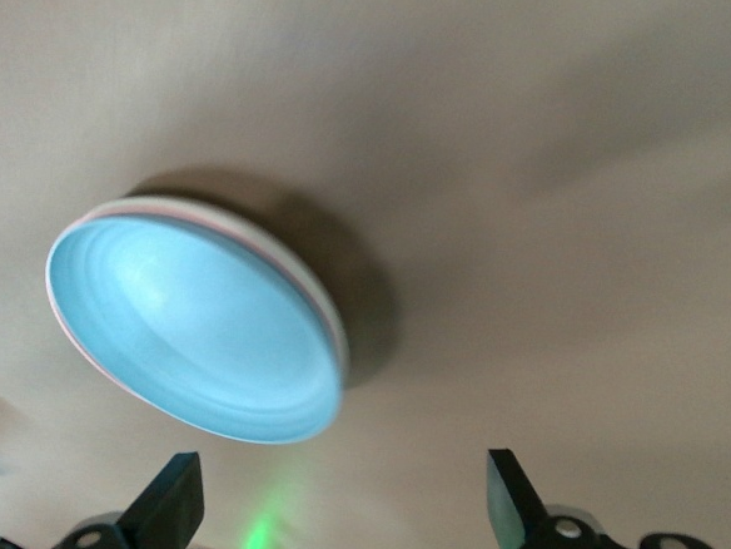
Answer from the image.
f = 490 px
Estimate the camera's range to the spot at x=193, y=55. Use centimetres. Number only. 23.3
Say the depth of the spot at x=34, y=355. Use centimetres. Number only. 48.0
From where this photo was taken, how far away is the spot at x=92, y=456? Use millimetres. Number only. 614
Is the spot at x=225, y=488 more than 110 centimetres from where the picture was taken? nope
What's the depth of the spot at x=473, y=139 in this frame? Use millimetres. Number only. 220
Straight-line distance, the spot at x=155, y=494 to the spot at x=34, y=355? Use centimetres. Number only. 44.9
